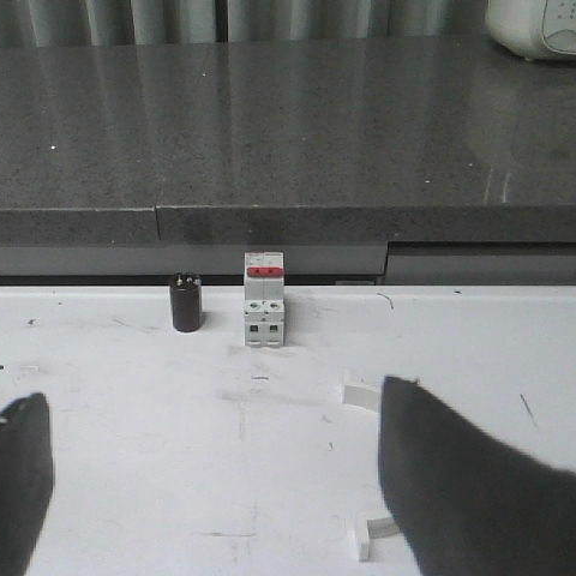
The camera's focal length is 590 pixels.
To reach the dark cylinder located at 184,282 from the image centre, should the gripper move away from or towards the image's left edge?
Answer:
Towards.
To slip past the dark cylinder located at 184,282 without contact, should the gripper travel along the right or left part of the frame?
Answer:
Right.
